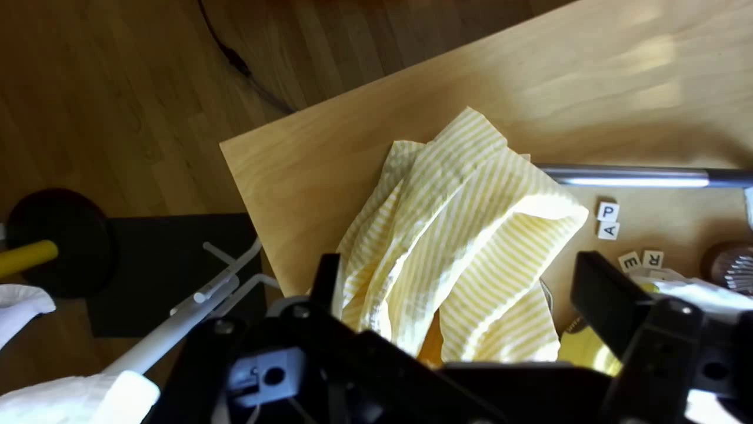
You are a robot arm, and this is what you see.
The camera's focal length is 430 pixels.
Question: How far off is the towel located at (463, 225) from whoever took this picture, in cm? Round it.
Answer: Estimated at 36 centimeters.

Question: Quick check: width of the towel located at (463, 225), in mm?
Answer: It's about 184 millimeters across.

